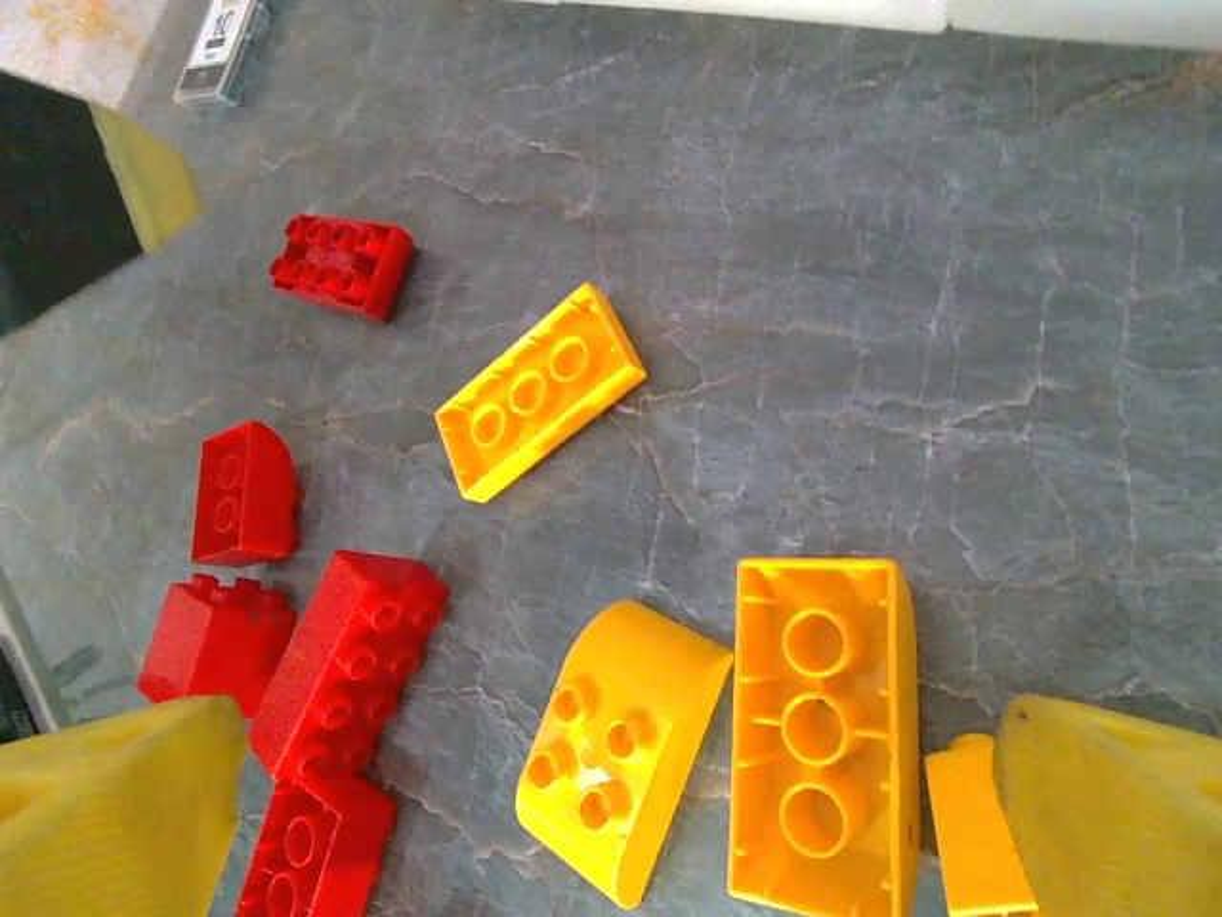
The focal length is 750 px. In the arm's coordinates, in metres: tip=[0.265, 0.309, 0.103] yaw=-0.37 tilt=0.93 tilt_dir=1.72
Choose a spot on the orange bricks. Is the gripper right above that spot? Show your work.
Orange bricks: at (821, 736)
Going straight down, the gripper lands at: (800, 719)
Error right in the image ≈ 0.003 m
Error up in the image ≈ -0.003 m
Image right, in the arm's axes = (cos(yaw), sin(yaw)) = (cos(-0.37), sin(-0.37)) = (0.932, -0.362)
Image up, in the arm's axes = (-sin(yaw), cos(yaw)) = (0.362, 0.932)
Move = error right × image right + error up × image up = 0.003 × (0.932, -0.362) + (-0.003) × (0.362, 0.932) = (0.002, -0.004) m
Target = tip + move = (0.265, 0.309) + (0.002, -0.004) = (0.267, 0.305) m
Distance to move = √(0.002² + (-0.004)²) = 0.004 m
Lined up (within 0.02 m)? 0.004 < 0.02, so yes
